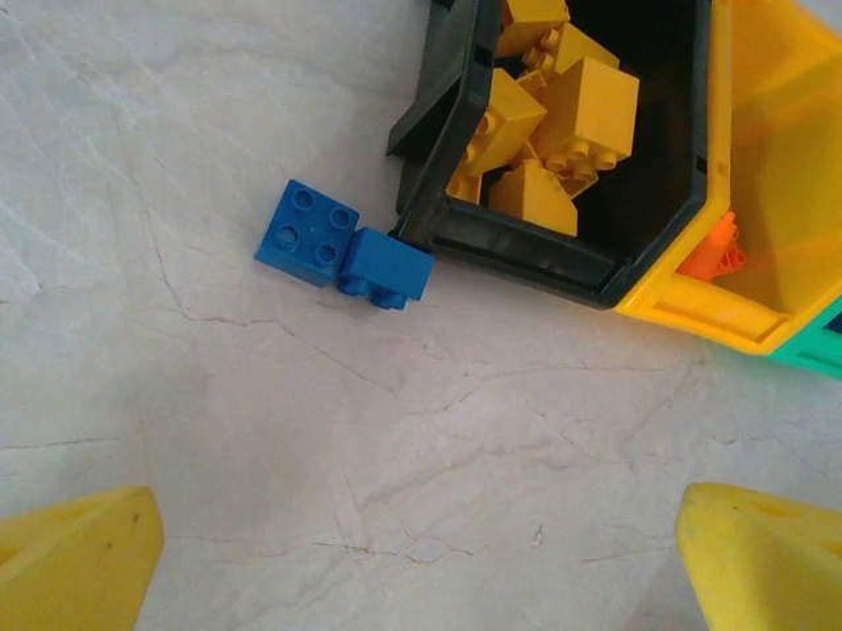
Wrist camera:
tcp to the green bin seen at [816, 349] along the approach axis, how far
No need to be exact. Something like 0.20 meters.
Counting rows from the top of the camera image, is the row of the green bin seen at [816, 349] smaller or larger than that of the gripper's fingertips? The row number is smaller for the green bin seen at [816, 349].
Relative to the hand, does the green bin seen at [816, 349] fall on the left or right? For the green bin seen at [816, 349], it's right.
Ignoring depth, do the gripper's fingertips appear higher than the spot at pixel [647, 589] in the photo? Yes.
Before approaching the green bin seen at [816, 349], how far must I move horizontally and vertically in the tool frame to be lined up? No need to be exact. It's 0.24 meters to the right and 0.08 meters down.
